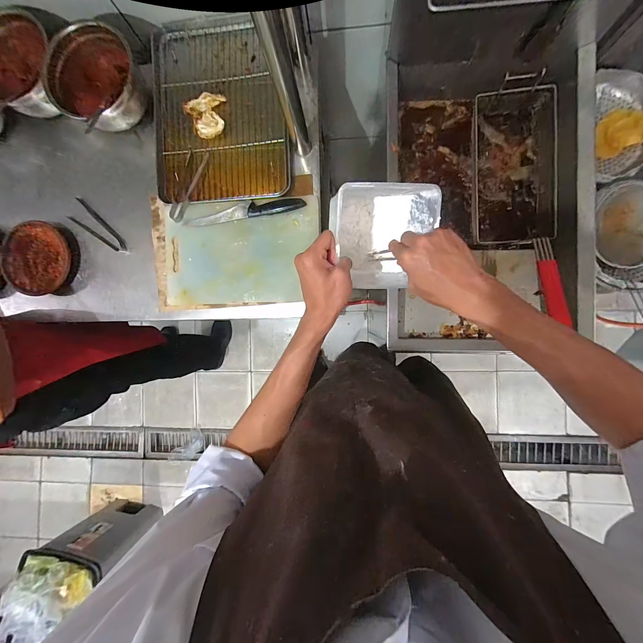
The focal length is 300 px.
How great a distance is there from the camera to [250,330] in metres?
1.536

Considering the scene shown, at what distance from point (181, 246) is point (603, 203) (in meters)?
0.998

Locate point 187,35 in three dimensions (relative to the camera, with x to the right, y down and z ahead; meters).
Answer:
(-0.301, -0.642, 0.664)

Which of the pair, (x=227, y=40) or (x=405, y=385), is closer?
(x=405, y=385)

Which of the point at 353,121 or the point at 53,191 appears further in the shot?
the point at 353,121

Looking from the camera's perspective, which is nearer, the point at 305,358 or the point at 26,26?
the point at 305,358

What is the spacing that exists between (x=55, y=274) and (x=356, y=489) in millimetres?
830

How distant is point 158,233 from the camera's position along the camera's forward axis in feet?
2.236

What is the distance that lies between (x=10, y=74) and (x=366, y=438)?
0.991m

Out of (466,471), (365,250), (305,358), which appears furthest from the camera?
(365,250)

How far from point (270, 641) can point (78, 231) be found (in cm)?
86.3

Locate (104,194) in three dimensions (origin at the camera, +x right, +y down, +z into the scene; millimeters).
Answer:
(-520, -304, 707)

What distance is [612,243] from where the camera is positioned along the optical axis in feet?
2.303

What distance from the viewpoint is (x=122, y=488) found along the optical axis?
5.276ft

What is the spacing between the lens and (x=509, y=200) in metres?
0.710

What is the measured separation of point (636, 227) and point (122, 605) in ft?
3.627

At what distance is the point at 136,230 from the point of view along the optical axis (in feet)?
2.288

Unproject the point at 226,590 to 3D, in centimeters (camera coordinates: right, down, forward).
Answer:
(-6.1, 17.2, 18.9)

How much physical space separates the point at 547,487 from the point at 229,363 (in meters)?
1.643

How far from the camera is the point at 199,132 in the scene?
0.651 meters

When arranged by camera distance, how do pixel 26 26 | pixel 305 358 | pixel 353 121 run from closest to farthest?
pixel 305 358 < pixel 26 26 < pixel 353 121

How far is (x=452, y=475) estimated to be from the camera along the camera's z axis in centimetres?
25.0

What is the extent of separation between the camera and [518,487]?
1.384 metres
